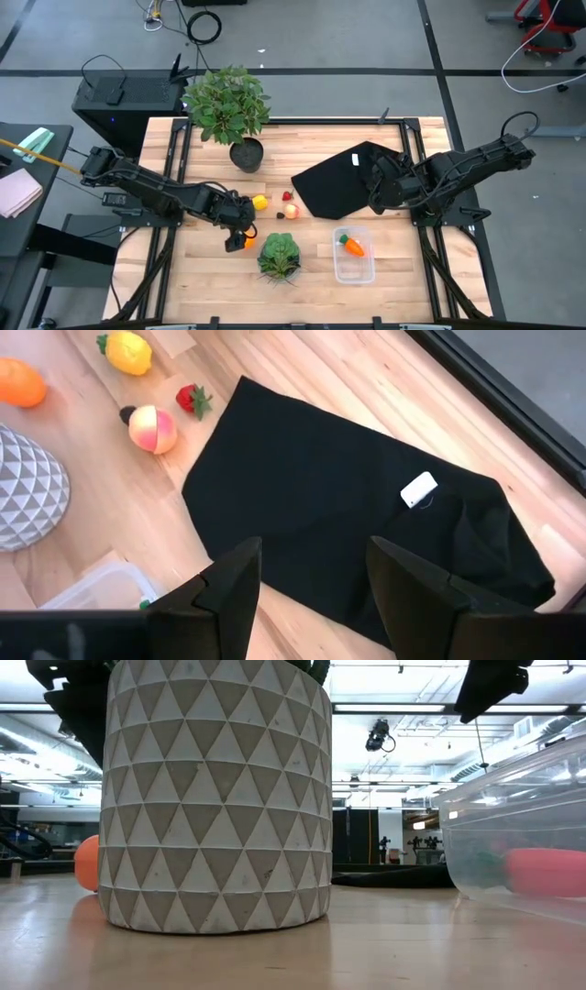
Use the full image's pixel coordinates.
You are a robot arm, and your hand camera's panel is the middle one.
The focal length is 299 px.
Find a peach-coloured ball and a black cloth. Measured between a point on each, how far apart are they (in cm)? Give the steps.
Peach-coloured ball: at (152, 429), depth ≈ 32.5 cm
Black cloth: at (348, 531), depth ≈ 33.6 cm
Difference across the image ≈ 24.4 cm
Depth difference = 33.6 − 32.5 = 1.1 cm
Straight-line distance = √(difference across the image² + depth difference²) = √(24.4² + 1.1²) = 24.4 cm
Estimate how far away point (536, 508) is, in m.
0.359
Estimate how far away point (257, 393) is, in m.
0.386
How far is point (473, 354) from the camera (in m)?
0.406
